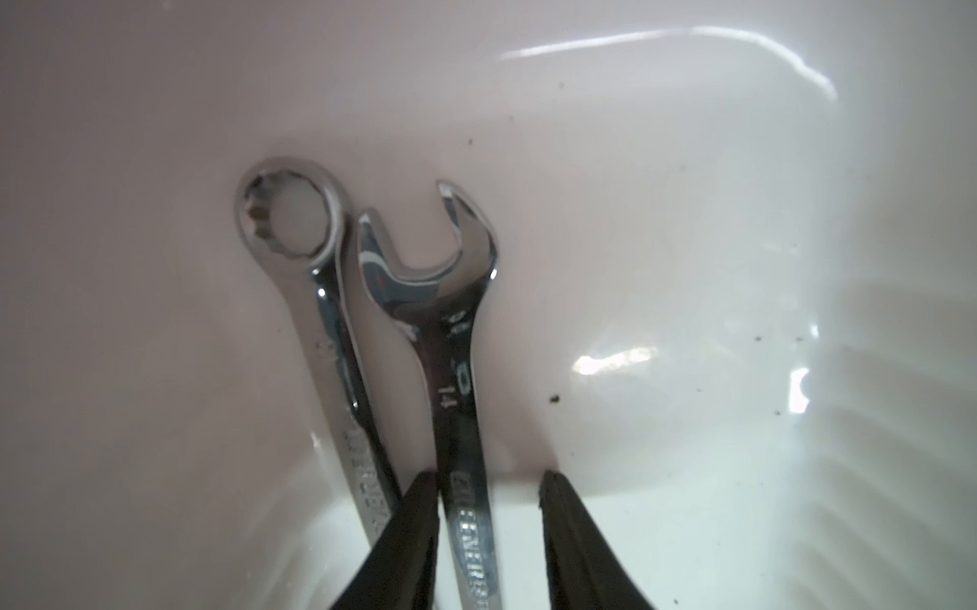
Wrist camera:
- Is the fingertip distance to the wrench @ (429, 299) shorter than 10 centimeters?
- yes
